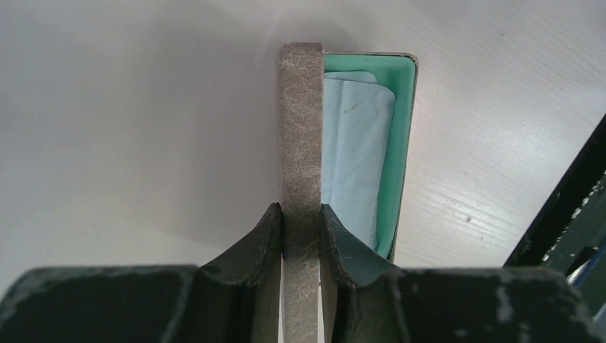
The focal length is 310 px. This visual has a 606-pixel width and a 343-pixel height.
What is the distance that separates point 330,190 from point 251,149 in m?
0.062

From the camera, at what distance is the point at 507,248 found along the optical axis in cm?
29.9

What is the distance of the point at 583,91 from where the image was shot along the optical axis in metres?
0.262

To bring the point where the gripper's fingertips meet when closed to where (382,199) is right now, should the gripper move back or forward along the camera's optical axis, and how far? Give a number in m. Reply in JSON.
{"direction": "forward", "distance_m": 0.077}

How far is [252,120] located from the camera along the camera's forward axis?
0.687ft

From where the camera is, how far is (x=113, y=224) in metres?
0.210

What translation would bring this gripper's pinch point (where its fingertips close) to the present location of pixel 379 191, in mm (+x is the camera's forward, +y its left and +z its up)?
(77, -57, 5)

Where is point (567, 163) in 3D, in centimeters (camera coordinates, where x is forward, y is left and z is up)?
(28.3, -24.4, 1.0)

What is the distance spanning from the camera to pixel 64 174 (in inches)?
7.64

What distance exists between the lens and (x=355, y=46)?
20.9cm

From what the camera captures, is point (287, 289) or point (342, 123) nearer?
point (287, 289)

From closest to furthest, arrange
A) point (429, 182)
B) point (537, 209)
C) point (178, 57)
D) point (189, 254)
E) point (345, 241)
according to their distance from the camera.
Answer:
1. point (345, 241)
2. point (178, 57)
3. point (189, 254)
4. point (429, 182)
5. point (537, 209)

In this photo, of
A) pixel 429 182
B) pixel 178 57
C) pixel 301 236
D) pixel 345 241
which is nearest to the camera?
pixel 345 241

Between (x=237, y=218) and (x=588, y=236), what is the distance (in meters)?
0.353

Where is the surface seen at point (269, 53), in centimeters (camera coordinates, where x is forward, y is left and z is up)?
(19.9, 2.3, 7.8)

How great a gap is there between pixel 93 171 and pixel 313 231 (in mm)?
156

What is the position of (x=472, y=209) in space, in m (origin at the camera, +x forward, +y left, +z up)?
(0.274, -0.150, -0.031)

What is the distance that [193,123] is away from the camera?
20.2cm

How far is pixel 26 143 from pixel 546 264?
45.0cm

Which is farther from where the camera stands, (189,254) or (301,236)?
(189,254)

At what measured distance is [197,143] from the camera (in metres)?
0.206

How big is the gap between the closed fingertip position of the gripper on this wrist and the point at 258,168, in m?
0.080

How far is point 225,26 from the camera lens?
0.189 meters

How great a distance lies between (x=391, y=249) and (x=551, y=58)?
201 millimetres

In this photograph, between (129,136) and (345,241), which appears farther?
(129,136)

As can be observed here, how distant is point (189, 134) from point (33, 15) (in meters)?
0.101

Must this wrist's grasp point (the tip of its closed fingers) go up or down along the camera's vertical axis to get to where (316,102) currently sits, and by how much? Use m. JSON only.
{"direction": "up", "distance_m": 0.045}
